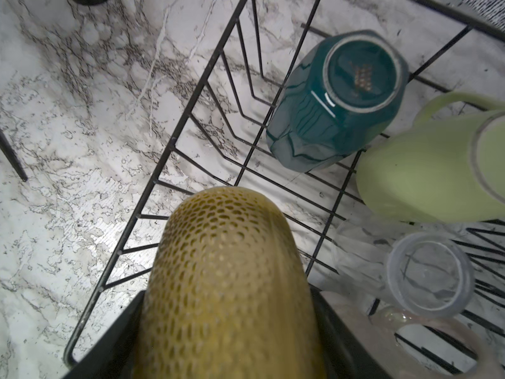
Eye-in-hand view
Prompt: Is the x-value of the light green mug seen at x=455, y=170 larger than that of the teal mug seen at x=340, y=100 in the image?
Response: yes

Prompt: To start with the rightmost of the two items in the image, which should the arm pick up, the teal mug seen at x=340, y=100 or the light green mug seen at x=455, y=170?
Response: the light green mug

